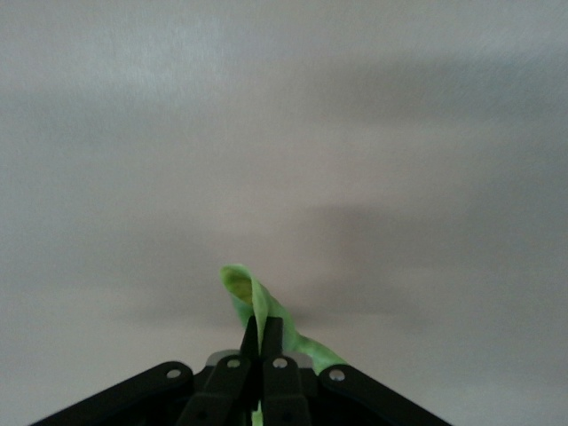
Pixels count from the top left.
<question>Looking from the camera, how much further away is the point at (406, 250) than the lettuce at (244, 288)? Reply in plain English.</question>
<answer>Estimated 7.4 centimeters.</answer>
